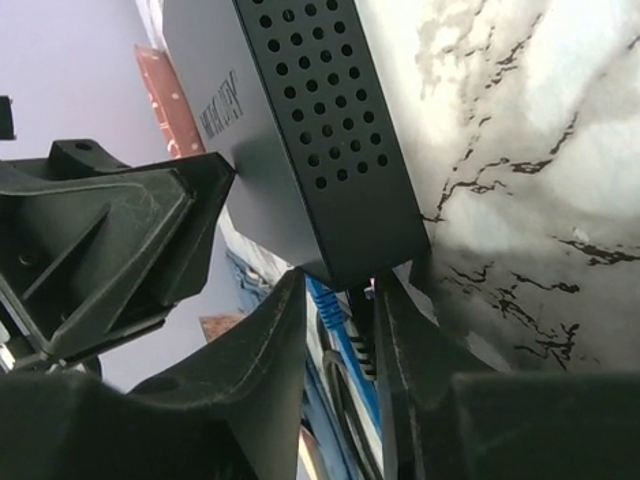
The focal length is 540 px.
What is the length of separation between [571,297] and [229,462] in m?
0.055

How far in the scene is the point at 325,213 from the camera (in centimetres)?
11.5

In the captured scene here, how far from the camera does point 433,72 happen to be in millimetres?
94

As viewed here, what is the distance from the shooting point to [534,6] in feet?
0.214

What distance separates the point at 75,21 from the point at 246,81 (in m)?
0.671

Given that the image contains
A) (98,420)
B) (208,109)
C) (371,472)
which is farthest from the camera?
(371,472)

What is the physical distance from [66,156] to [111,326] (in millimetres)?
89

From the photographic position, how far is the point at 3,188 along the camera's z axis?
0.207 meters

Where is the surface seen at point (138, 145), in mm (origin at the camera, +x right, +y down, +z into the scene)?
(-236, -125, 715)

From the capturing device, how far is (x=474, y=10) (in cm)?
7.7

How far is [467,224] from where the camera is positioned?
10.3 cm

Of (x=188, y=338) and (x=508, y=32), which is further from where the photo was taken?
(x=188, y=338)

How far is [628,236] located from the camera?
0.215ft

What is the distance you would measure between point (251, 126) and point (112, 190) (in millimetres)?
81

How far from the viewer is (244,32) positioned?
0.349 feet

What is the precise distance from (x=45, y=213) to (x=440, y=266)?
15.9 cm

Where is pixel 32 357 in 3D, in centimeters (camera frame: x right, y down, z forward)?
(-10.5, 4.3, 20.7)

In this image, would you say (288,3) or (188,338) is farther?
(188,338)

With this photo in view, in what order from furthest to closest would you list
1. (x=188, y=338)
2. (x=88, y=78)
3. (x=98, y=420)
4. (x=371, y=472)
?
1. (x=188, y=338)
2. (x=88, y=78)
3. (x=371, y=472)
4. (x=98, y=420)

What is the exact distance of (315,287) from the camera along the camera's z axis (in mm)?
188

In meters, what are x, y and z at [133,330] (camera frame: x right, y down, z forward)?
(-0.079, 0.038, 0.237)

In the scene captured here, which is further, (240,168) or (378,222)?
(240,168)

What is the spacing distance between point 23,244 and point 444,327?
0.170 m
